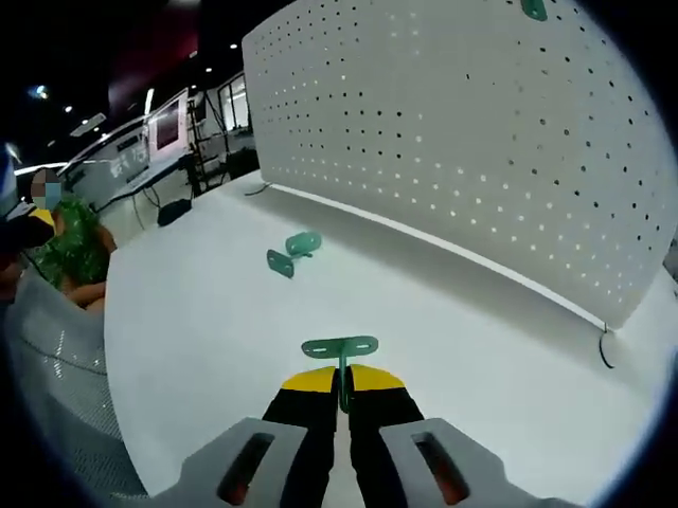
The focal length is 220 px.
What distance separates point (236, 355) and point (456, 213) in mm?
267

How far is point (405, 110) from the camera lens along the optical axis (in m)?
0.20

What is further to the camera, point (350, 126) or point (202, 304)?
point (350, 126)

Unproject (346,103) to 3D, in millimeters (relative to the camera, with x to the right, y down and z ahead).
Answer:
(5, -204, 235)

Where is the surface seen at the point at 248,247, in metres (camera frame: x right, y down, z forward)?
(-0.130, -0.020, 0.289)

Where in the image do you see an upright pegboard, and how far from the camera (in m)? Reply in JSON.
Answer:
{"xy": [466, 139], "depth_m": 0.173}

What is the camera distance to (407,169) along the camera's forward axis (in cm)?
24.1

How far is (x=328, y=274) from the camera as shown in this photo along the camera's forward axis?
0.781 ft

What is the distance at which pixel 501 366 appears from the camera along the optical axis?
0.14 meters

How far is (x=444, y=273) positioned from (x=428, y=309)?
56mm

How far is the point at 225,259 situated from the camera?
0.889 feet

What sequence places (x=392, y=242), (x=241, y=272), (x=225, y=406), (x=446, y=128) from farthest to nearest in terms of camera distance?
(x=392, y=242) > (x=241, y=272) > (x=446, y=128) > (x=225, y=406)

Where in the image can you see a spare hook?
(293, 253)

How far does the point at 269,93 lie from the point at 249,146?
2.47 meters

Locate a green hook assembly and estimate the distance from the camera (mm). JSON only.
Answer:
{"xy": [340, 349], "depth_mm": 123}

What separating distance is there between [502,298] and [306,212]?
0.998 feet

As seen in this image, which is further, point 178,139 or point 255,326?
point 178,139

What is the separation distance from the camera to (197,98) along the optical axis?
10.999 ft

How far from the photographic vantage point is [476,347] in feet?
0.51

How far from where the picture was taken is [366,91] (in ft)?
0.69
